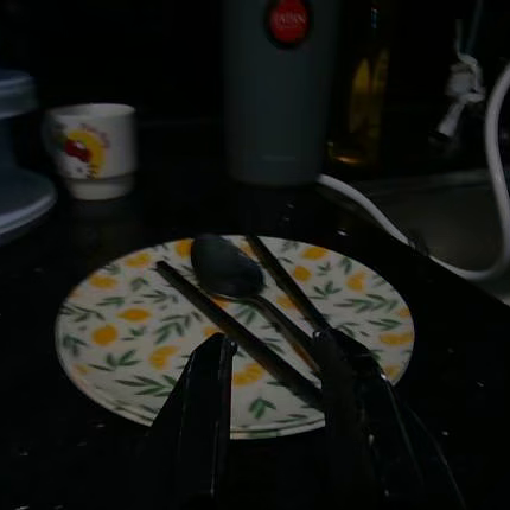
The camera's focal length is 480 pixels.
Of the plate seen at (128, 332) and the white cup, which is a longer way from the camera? The white cup
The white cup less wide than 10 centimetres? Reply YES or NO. YES
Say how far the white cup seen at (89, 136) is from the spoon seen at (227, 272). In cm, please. 23.2 centimetres
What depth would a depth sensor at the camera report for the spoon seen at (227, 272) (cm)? 29.7 centimetres
